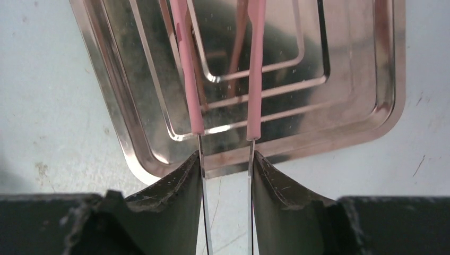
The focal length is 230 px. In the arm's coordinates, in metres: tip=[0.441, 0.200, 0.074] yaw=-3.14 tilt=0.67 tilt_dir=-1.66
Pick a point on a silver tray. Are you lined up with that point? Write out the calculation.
Silver tray: pixel (361, 122)
Where the gripper would land if lowered straight down: (221, 131)
Gap right in the picture ≈ 0.135 m
Gap up in the picture ≈ 0.006 m
Picture right, in the arm's axes = (cos(yaw), sin(yaw)) = (cos(-3.14), sin(-3.14)) = (-1.000, -0.002)
Picture up, in the arm's axes = (-sin(yaw), cos(yaw)) = (0.002, -1.000)
Move = gap right × picture right + gap up × picture up = 0.135 × (-1.000, -0.002) + 0.006 × (0.002, -1.000) = (-0.135, -0.006) m
Target = tip + move = (0.441, 0.200) + (-0.135, -0.006) = (0.306, 0.194) m
Distance to move = √((-0.135)² + (-0.006)²) = 0.135 m
Lined up (within 0.02 m)? 0.135 ≥ 0.02, so no
